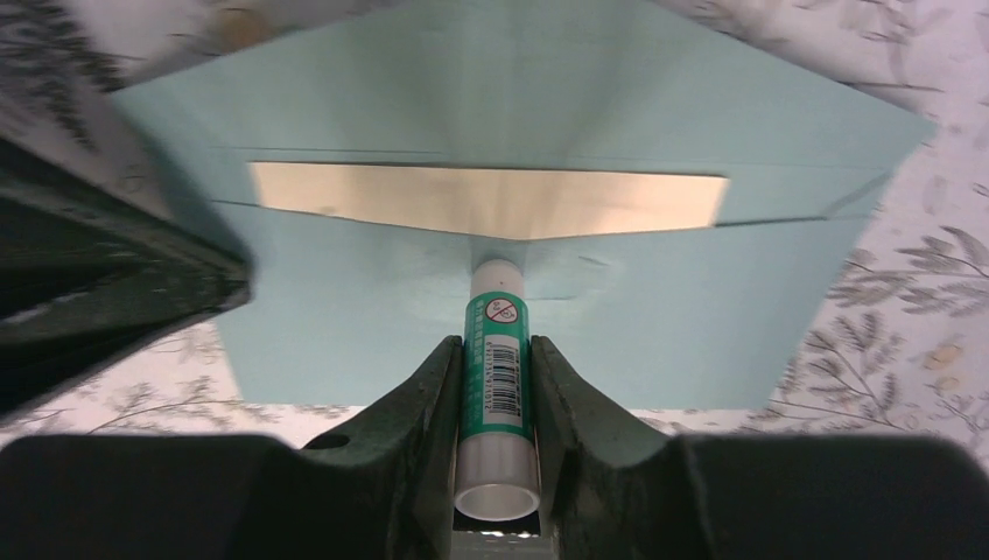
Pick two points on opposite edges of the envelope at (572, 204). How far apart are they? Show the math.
True size ≈ 21.8 cm
Edge pixels: (172, 204), (874, 204)
Size in the image = 874 − 172 = 702 px
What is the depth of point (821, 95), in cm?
13.6
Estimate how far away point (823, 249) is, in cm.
16.7
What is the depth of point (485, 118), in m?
0.138
